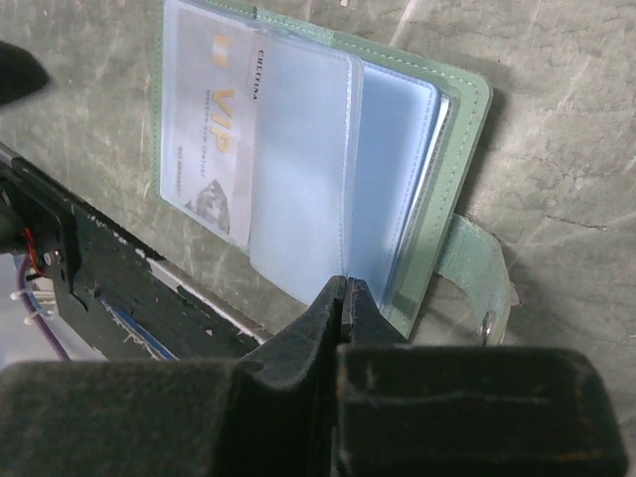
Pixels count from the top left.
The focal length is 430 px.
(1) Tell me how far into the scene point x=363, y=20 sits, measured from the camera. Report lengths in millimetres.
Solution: 139 millimetres
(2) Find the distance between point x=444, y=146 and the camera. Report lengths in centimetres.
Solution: 12.3 centimetres
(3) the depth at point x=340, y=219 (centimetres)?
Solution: 15.3 centimetres
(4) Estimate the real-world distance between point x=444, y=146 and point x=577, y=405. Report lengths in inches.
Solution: 4.1 inches
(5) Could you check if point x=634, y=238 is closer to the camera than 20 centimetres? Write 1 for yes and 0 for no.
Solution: 1
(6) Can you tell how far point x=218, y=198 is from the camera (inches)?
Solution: 7.8 inches
